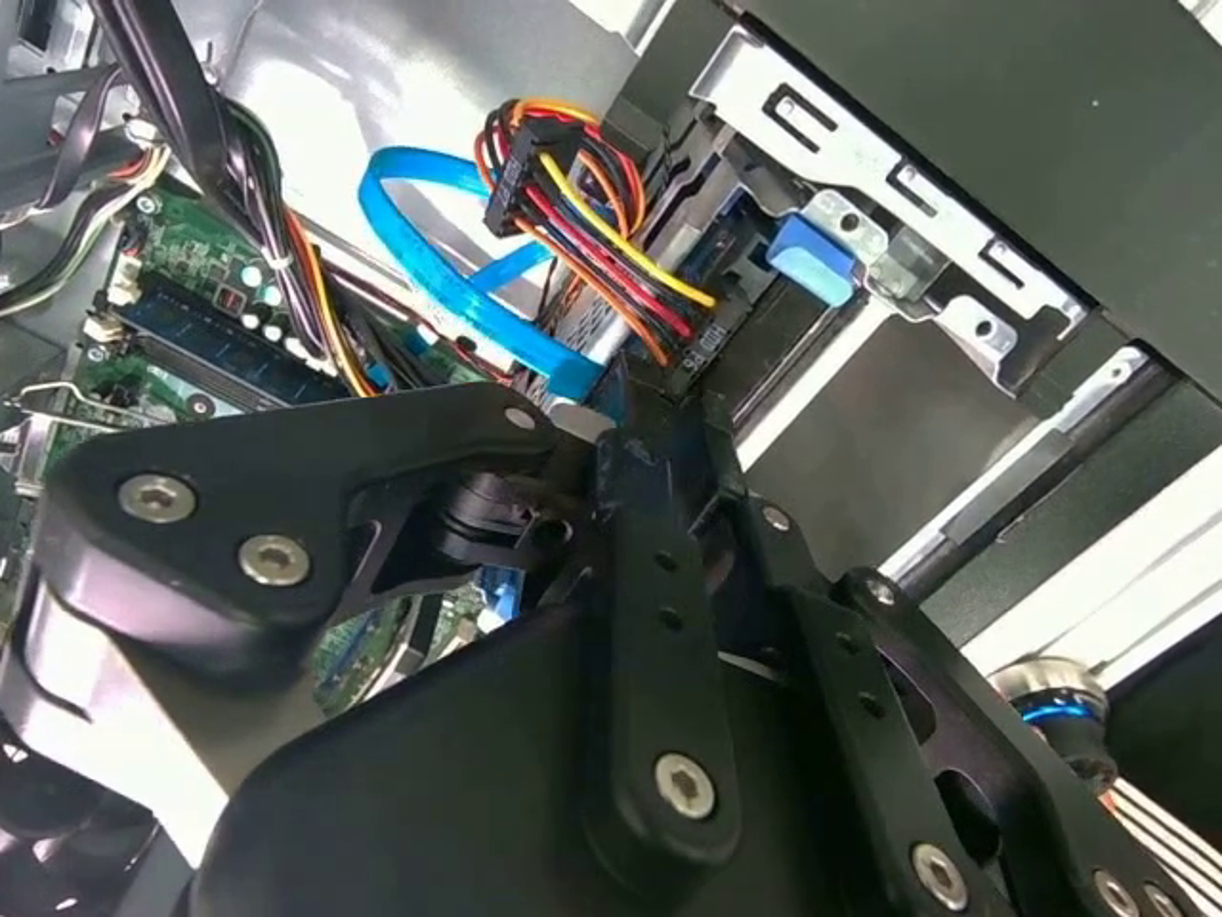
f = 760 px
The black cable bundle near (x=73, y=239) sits 11.1 inches from the camera.
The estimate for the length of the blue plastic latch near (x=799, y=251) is 0.7 inches.
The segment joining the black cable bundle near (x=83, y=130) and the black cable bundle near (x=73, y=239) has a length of 4.0 inches.
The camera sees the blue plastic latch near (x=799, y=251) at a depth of 5.4 inches.
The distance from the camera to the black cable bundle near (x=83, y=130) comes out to 7.9 inches.
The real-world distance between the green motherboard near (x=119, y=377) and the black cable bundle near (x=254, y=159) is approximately 6.0 inches.
